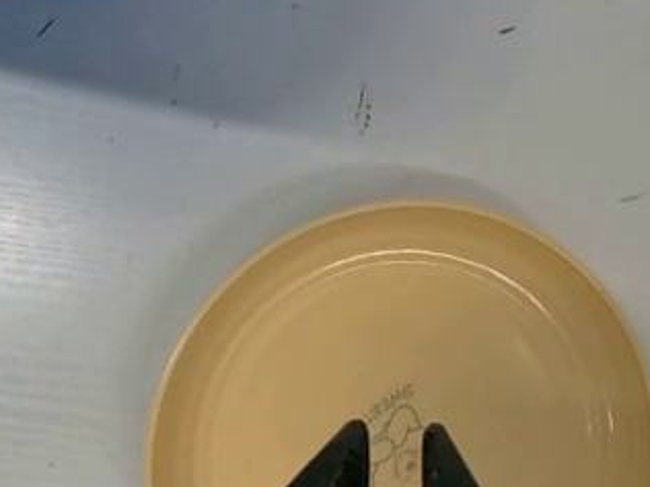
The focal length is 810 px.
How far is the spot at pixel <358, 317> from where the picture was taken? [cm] The camera is 31.3 cm from the spot at pixel <358, 317>.
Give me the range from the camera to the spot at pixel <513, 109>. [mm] The depth is 329 mm.
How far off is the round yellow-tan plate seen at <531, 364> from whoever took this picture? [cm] Looks like 32.0 cm.
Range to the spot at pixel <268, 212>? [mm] Its depth is about 316 mm.
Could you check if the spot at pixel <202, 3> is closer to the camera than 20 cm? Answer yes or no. No.
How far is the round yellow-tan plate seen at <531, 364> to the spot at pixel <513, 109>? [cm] approx 10.4 cm
